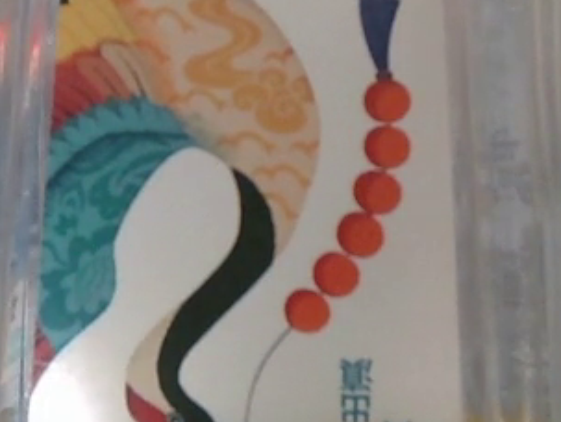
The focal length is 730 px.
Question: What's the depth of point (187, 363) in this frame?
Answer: roughly 62 millimetres

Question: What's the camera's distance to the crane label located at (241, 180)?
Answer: roughly 63 millimetres

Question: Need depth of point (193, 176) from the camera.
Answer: roughly 62 millimetres

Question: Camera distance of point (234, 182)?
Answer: roughly 63 millimetres

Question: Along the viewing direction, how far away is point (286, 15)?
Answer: roughly 64 millimetres

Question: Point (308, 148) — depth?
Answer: roughly 64 millimetres

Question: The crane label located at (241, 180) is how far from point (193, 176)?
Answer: roughly 4 millimetres

